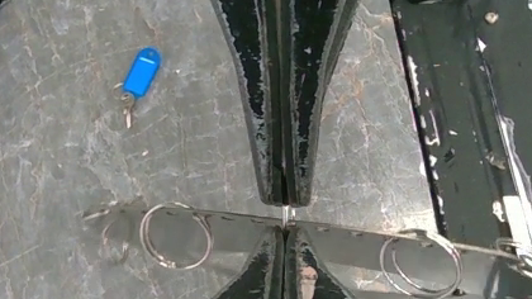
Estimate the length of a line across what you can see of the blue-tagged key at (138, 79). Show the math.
Physical size ≈ 6.1 cm
Opposite edges: (124, 110), (154, 48)
Apparent size = sqrt((154 - 124)^2 + (110 - 48)^2) = 69 px
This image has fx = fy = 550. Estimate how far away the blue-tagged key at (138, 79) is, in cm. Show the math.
Depth = focal length * physical size / apparent size = 550 * 6.1 / 69 = 48.6 cm
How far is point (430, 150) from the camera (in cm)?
43.4
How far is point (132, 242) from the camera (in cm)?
43.2
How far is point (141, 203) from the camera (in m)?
0.442
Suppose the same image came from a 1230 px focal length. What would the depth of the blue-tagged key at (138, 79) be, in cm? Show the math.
Depth = focal length * physical size / apparent size = 1230 * 6.1 / 69 = 108.7 cm
